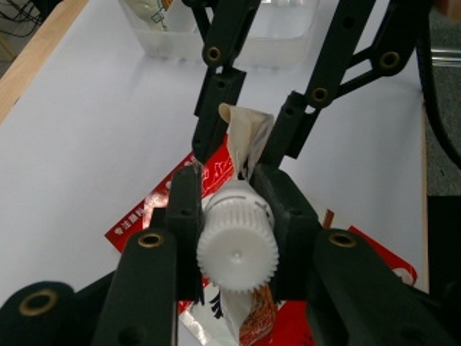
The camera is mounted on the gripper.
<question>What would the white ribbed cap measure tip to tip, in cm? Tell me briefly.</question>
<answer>Around 3.1 cm, longest side.</answer>
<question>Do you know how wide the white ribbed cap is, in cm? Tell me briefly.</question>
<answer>Looks like 1.7 cm.</answer>
